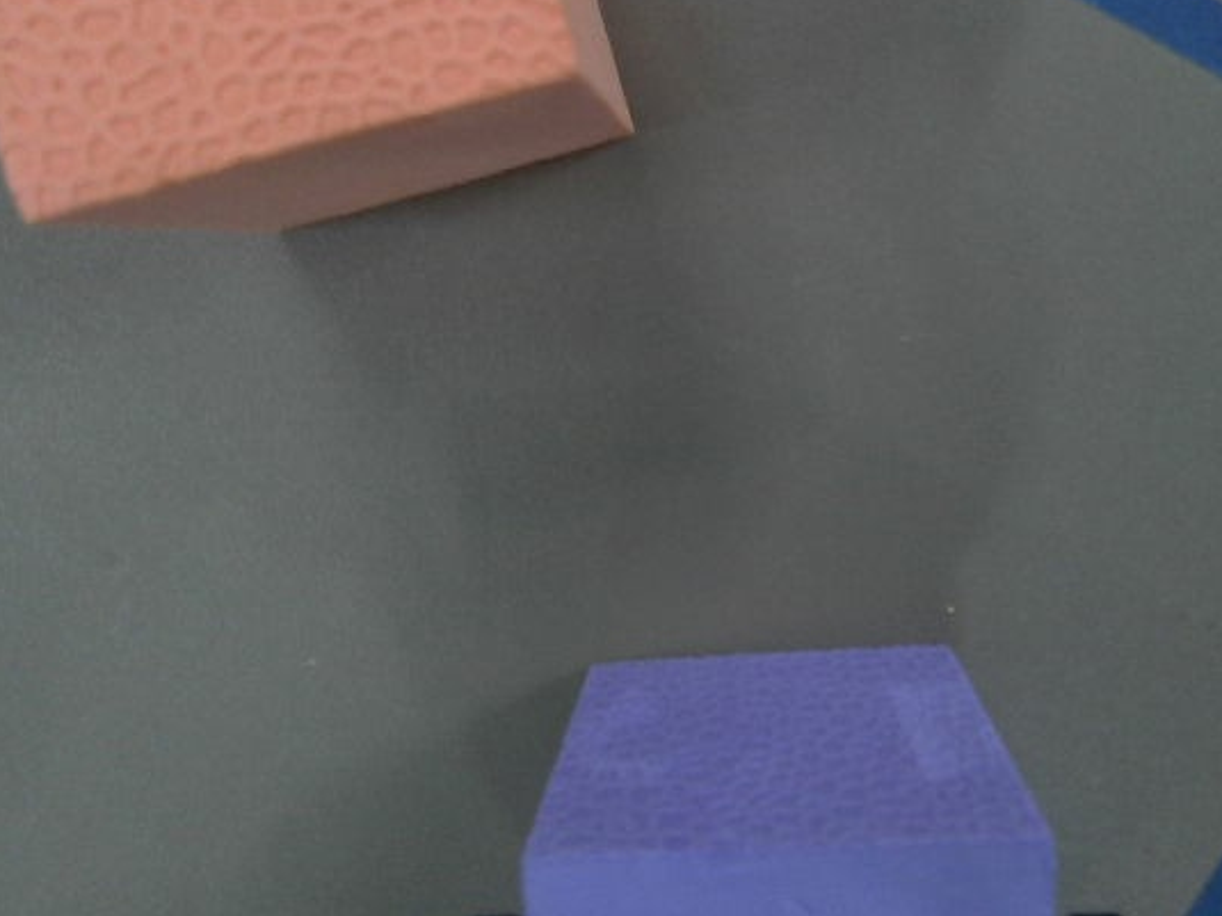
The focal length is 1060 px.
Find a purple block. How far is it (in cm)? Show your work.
Position in the image: (791, 782)
Edges: (551, 782), (1022, 782)
Span in the image = 1022 - 551 = 471 px
Real span ≈ 5.9 cm
Depth = focal length × real span / span in the image = 1060 × 5.9 / 471 = 13.3 cm
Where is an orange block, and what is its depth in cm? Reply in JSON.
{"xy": [263, 26], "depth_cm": 10.7}
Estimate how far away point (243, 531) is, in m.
0.180
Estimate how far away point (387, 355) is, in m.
0.175
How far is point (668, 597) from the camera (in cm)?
18.0
